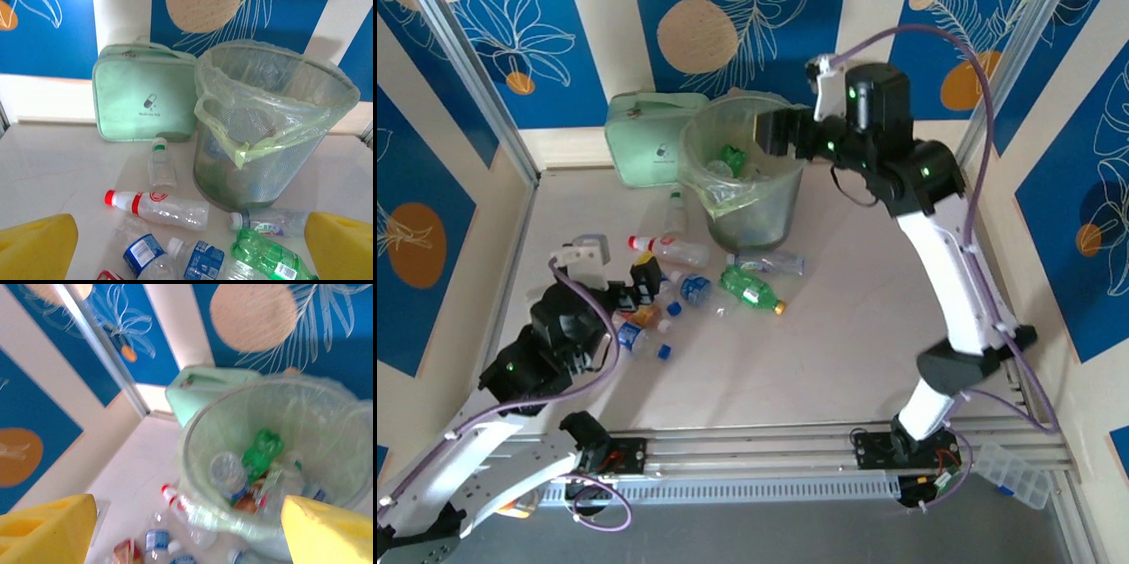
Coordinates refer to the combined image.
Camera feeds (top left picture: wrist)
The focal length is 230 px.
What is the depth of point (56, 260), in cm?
8.1
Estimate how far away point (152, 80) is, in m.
0.516
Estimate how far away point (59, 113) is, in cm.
64.3
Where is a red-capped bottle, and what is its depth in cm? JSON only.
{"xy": [157, 207], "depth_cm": 41.8}
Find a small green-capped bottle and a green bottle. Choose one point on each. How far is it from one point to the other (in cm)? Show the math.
Small green-capped bottle: at (160, 162), depth: about 50.3 cm
Green bottle: at (271, 257), depth: about 36.7 cm
Gap across the image: about 23.8 cm
Depth gap = 50.3 - 36.7 = 13.6 cm
Total distance = sqrt(gap across the image^2 + depth gap^2) = sqrt(23.8^2 + 13.6^2) = 27.4 cm
